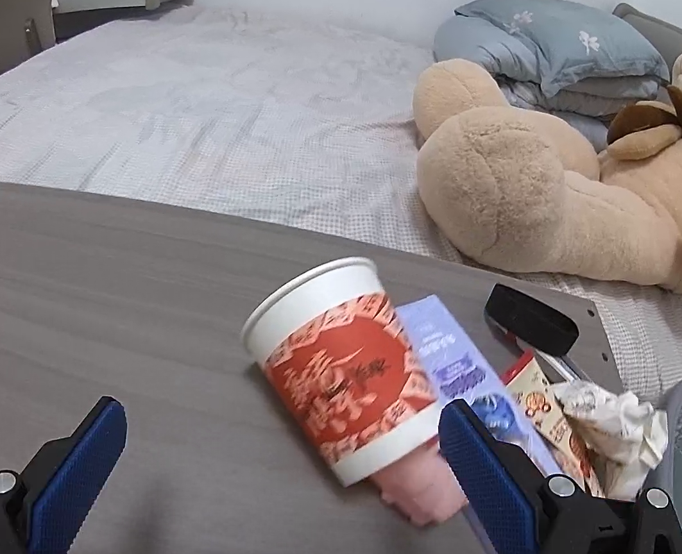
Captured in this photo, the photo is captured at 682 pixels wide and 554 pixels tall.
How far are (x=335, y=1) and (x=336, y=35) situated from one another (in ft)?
0.979

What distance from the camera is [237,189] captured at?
46.1 cm

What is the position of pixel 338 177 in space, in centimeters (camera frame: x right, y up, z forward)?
(-0.2, 13.6, 52.9)

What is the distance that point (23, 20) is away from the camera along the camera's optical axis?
0.762 meters

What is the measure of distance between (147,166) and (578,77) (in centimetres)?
100.9

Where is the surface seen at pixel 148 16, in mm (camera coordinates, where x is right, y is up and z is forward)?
(-674, 996, 1106)

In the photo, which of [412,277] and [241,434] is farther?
[412,277]

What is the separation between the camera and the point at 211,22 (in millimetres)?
1110

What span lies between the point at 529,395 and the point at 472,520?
78 mm

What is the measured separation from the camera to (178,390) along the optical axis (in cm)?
17.9

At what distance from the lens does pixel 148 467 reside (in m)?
0.148

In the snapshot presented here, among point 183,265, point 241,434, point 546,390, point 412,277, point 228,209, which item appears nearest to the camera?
point 241,434

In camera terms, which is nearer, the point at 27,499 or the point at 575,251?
the point at 27,499

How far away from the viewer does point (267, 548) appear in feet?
0.453

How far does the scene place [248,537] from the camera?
139 mm

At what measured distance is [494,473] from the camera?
0.079 m

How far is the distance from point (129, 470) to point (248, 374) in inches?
3.11

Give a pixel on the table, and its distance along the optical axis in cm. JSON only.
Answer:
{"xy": [26, 299], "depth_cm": 18.6}
